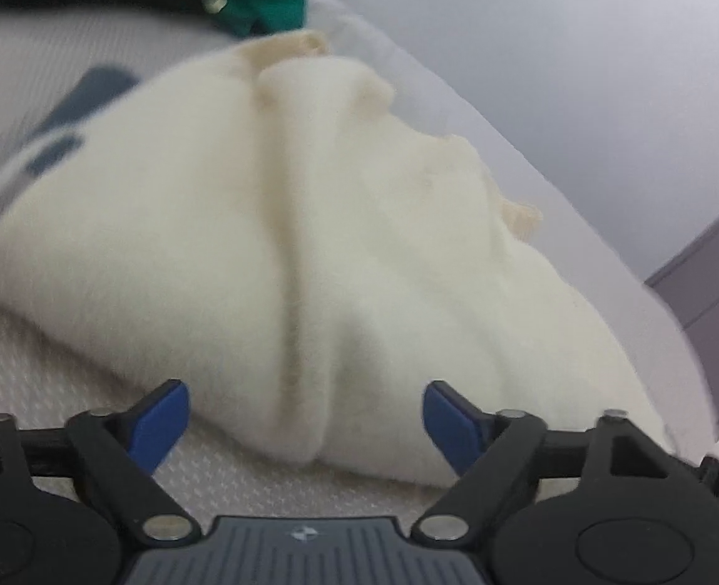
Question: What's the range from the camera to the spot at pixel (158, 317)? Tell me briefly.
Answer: Somewhere near 6.7 inches.

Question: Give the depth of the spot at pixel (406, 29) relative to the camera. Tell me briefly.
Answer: 61.3 inches from the camera.

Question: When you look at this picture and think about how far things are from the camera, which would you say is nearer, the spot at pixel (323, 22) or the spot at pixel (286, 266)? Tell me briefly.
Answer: The spot at pixel (286, 266) is closer.

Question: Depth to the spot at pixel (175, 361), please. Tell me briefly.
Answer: Maybe 6.9 inches.

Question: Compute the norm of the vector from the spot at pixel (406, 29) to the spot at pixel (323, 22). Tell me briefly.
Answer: I'd say 44.7 inches.

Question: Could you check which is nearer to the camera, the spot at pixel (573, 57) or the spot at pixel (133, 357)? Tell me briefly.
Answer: Should be the spot at pixel (133, 357).

